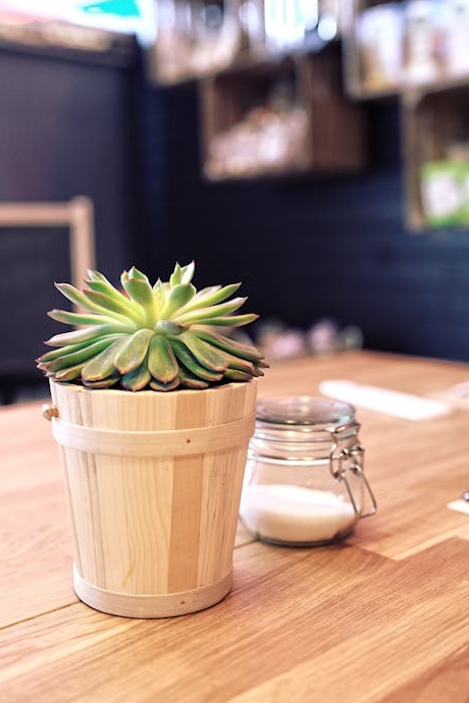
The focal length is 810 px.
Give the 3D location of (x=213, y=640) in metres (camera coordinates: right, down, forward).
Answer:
(-0.02, 0.24, 0.69)

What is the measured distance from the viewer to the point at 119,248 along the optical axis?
407cm

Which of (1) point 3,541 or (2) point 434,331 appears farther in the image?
(2) point 434,331

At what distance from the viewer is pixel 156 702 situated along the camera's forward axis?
597mm

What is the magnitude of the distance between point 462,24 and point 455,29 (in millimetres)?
28

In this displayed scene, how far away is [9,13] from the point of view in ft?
11.7

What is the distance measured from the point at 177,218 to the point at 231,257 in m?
0.41

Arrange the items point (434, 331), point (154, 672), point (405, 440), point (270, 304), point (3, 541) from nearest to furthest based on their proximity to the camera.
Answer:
point (154, 672), point (3, 541), point (405, 440), point (434, 331), point (270, 304)

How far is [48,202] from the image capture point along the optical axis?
3816 mm

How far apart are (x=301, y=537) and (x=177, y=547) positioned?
22cm

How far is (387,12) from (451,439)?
1.70 m

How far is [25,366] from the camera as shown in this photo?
1.97 metres

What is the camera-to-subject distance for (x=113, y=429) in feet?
2.23

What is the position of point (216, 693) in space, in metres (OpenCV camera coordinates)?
(-0.01, 0.26, 0.61)

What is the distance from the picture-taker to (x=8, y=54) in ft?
11.9

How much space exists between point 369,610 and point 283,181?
2736 millimetres

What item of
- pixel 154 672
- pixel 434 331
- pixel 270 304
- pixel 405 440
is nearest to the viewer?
pixel 154 672

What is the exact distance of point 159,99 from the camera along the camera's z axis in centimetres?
392

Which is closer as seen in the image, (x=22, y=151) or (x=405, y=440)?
(x=405, y=440)

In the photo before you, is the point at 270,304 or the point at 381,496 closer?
the point at 381,496

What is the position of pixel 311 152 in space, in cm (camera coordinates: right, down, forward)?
(27, -69, 282)

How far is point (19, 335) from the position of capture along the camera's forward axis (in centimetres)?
300

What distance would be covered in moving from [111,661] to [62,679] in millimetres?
42
